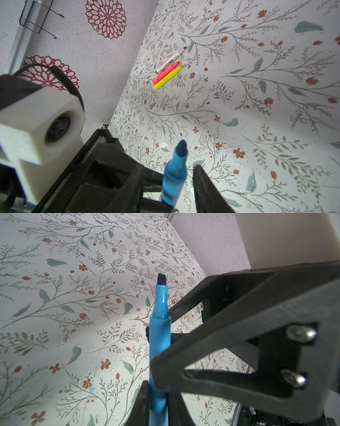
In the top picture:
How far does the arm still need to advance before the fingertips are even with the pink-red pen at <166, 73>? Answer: Something like 32.5 centimetres.
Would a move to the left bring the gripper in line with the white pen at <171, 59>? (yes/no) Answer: no
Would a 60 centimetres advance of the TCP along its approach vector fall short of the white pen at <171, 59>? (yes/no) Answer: no
